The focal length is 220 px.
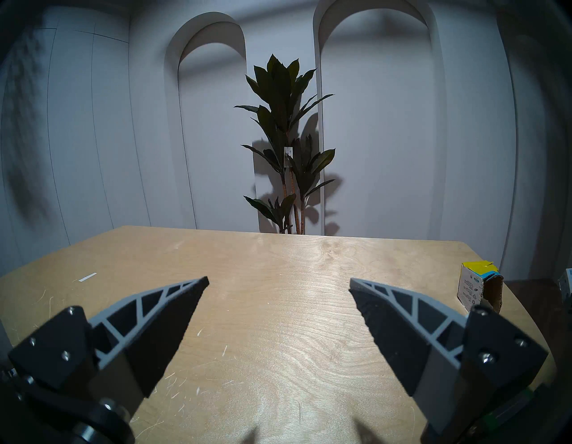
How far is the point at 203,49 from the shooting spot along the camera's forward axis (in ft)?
5.482

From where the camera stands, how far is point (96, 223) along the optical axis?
1.586m

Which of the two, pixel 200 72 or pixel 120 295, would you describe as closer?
pixel 120 295

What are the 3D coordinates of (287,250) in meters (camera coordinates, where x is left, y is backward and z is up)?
(-0.017, -0.523, -0.072)

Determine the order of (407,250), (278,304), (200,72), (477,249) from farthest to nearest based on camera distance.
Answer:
(200,72), (477,249), (407,250), (278,304)

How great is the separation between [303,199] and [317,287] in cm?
117.1

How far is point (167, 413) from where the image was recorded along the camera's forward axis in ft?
0.556

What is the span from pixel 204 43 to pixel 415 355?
2339 millimetres

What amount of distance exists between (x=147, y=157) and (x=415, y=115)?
223.3cm

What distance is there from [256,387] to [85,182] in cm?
201.7

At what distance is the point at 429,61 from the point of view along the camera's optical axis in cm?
121.0

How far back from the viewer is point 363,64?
4.475 feet

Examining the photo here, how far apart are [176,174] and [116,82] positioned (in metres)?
0.992

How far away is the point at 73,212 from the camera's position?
139.7 cm

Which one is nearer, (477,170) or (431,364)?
(431,364)

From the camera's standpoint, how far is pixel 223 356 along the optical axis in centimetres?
24.3

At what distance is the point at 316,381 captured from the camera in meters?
0.204

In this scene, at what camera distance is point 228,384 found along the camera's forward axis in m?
0.206

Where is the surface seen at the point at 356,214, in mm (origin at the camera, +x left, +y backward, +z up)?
(-590, -1663, 50)

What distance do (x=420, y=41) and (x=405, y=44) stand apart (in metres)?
0.107

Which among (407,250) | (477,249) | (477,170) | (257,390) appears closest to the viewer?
(257,390)

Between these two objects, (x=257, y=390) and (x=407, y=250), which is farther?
(x=407, y=250)

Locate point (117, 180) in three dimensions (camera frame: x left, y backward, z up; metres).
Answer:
(1.422, -1.748, 0.345)
